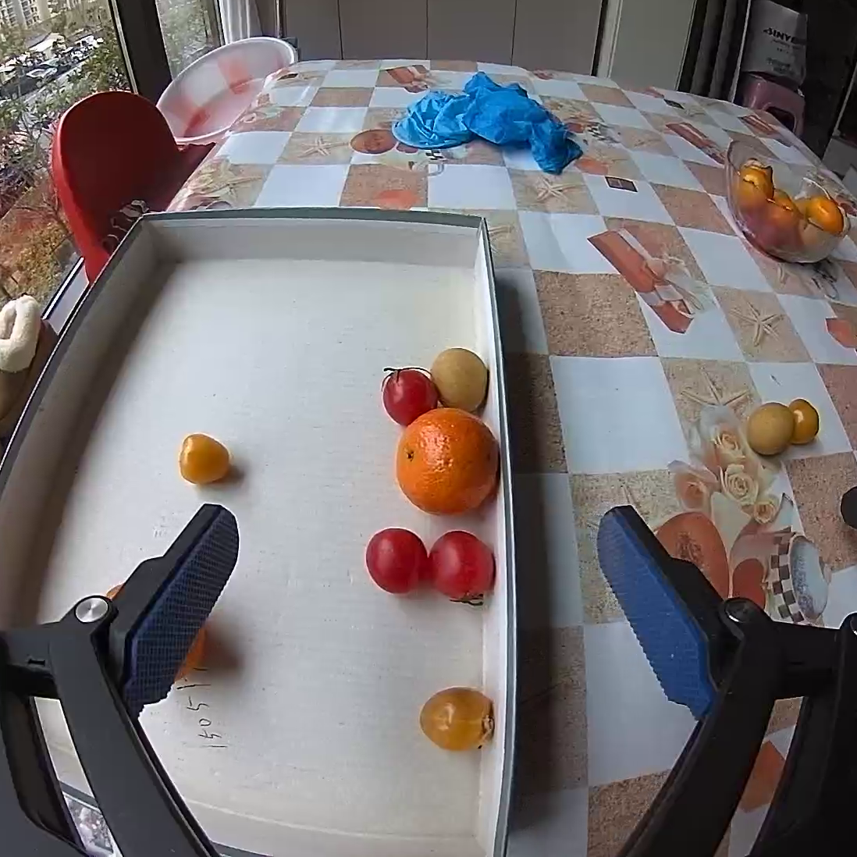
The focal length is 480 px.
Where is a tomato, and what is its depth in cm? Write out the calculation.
Location: (396, 559)
Opposite edges: (365, 561), (428, 561)
Span in the image = 428 − 365 = 63 px
Physical span ≈ 2.1 cm
Distance = focal length × physical span ÷ span in the image = 480 × 2.1 ÷ 63 = 16.0 cm
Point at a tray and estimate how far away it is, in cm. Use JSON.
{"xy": [254, 330], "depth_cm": 23.8}
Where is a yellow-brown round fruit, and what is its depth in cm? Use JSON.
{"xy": [457, 717], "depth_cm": 12.1}
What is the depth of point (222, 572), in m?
0.099
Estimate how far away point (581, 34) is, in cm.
122.8
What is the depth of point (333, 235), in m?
0.262
